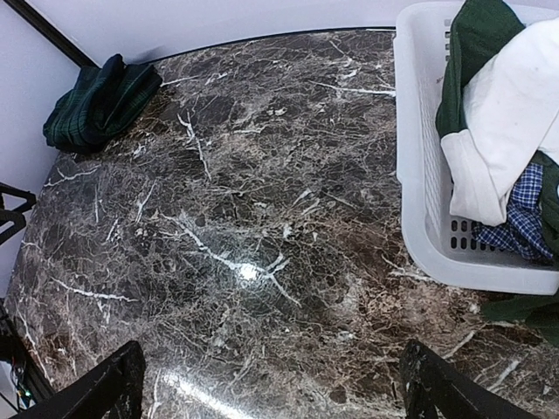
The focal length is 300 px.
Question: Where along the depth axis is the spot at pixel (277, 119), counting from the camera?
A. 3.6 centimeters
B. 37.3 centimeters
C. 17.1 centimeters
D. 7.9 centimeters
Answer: B.

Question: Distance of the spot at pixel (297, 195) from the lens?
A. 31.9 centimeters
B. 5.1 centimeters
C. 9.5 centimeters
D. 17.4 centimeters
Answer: A.

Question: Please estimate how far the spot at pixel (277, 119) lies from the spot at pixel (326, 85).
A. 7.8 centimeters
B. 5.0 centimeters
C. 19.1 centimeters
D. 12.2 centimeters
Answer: A.

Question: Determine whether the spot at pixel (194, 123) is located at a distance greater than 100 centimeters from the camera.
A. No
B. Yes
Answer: A.

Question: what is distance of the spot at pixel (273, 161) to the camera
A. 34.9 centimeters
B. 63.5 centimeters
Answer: A.

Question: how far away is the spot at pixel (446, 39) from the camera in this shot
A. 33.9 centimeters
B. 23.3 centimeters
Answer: B.

